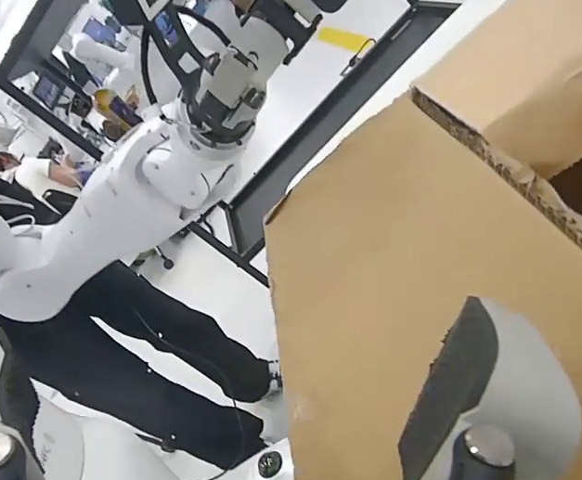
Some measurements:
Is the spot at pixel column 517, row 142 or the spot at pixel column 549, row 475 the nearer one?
The spot at pixel column 549, row 475.
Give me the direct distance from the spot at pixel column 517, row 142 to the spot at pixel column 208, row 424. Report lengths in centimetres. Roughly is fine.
106cm.
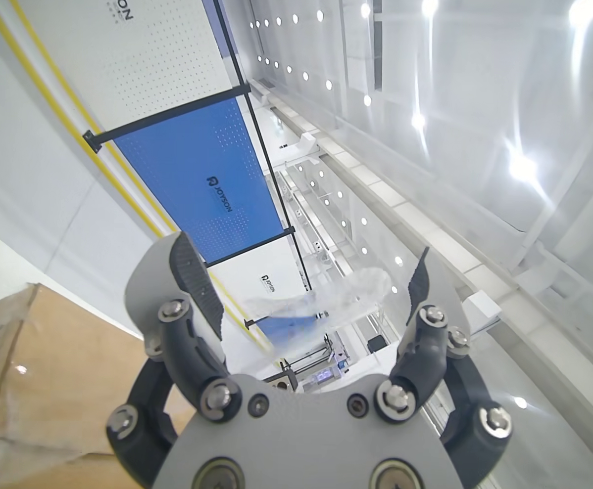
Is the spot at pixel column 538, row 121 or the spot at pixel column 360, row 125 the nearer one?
The spot at pixel column 538, row 121.
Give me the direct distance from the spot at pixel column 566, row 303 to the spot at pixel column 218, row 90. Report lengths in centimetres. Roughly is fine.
812cm.
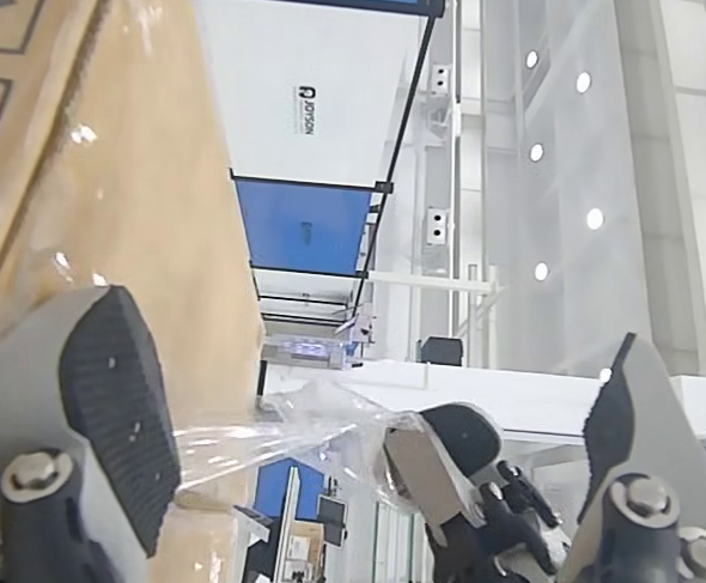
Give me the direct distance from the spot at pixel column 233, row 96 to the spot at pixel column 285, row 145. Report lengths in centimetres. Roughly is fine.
45cm.
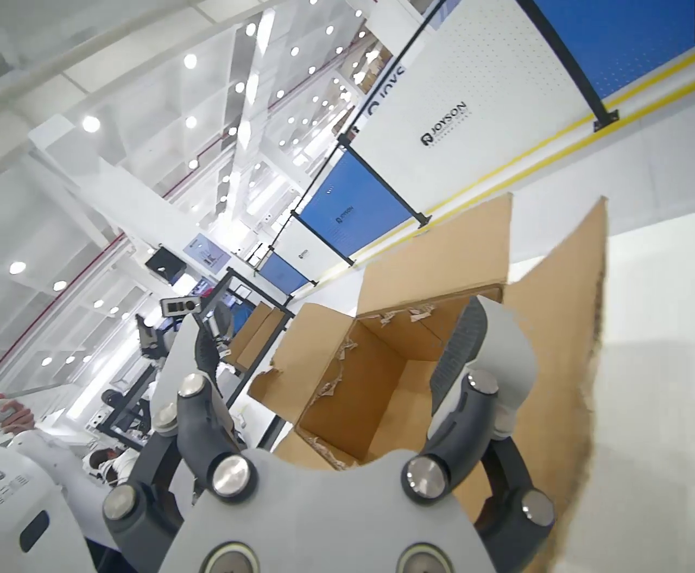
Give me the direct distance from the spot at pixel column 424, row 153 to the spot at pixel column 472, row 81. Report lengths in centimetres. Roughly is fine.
62cm.
